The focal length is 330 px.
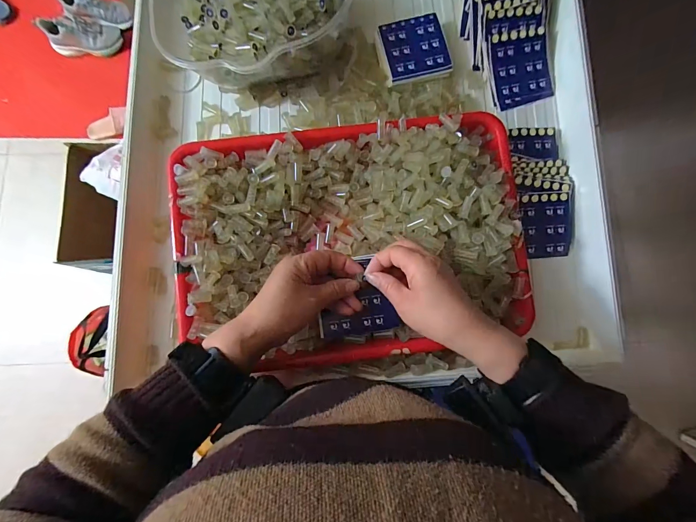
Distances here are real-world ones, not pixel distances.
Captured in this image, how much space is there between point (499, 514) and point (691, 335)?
1853mm

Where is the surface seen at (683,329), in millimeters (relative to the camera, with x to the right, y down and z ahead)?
(1436, 293, 1434)

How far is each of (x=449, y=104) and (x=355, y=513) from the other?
16.90 inches

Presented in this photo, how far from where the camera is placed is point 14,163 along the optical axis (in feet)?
4.637

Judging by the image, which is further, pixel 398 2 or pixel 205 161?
pixel 398 2

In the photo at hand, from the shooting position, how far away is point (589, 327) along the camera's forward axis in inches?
16.19

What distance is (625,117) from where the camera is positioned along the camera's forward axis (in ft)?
2.070

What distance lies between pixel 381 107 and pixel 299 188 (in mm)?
142

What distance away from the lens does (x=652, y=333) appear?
1574 mm

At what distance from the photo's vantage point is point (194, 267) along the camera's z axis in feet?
1.201

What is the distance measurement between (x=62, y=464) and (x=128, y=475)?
4.6cm

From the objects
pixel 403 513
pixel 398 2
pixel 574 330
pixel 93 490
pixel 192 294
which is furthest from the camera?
pixel 398 2

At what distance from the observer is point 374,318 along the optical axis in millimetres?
380

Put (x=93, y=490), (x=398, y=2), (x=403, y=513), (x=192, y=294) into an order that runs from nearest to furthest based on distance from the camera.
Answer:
(x=403, y=513), (x=93, y=490), (x=192, y=294), (x=398, y=2)

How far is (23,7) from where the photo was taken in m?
1.428

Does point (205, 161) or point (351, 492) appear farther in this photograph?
point (205, 161)

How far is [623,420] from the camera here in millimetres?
255

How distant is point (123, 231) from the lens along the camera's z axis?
0.394 m

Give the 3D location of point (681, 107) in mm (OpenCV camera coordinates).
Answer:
(531, -244, 533)

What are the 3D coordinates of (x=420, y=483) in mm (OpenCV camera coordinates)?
(38, 118, 178)

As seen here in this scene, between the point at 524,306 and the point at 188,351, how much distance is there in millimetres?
350

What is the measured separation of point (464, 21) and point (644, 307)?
1735 millimetres
